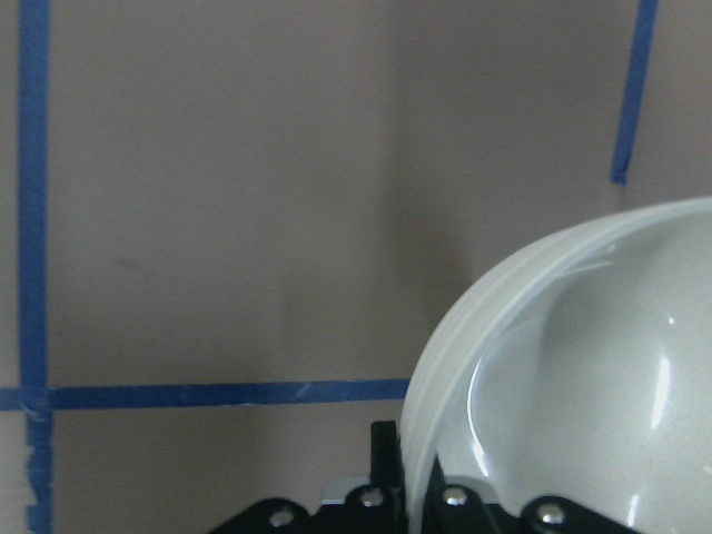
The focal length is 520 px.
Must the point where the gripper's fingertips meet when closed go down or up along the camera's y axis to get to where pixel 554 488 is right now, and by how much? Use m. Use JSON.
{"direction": "down", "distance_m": 0.031}

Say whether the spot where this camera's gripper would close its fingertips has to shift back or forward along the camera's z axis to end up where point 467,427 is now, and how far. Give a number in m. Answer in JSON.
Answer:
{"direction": "forward", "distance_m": 0.042}

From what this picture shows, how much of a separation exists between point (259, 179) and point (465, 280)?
100mm

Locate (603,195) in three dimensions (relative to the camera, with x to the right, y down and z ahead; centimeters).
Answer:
(11.3, -3.4, 23.8)

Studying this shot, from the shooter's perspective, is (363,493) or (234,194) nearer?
(363,493)

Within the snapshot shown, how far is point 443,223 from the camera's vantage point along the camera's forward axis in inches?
8.81

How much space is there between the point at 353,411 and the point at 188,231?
4.13 inches

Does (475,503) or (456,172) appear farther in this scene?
(456,172)

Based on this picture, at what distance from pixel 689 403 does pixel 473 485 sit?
0.400ft

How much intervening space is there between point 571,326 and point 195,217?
0.15 m

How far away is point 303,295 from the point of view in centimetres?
21.6

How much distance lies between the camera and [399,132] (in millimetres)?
213

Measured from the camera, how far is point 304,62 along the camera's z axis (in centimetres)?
20.0

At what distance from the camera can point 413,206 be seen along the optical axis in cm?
22.0

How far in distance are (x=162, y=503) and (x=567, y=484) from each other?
0.553ft

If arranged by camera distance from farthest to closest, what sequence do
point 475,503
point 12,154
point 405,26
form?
point 405,26
point 12,154
point 475,503

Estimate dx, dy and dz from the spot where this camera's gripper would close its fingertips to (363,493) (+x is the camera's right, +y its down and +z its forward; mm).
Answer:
(-11, -8, -46)

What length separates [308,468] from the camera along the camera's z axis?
231 millimetres

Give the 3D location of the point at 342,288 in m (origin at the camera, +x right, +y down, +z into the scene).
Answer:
(-0.007, 0.008, 0.219)

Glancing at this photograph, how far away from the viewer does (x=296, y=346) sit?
0.22m

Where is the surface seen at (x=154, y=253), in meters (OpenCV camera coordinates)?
(-0.080, -0.006, 0.201)

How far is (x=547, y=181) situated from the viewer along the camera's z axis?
0.757 ft

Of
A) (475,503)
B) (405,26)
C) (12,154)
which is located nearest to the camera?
(475,503)

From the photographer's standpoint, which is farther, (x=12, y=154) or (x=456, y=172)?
(x=456, y=172)

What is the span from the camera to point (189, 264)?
20.5 centimetres

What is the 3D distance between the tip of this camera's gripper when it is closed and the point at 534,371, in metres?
0.07

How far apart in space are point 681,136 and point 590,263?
0.10 m
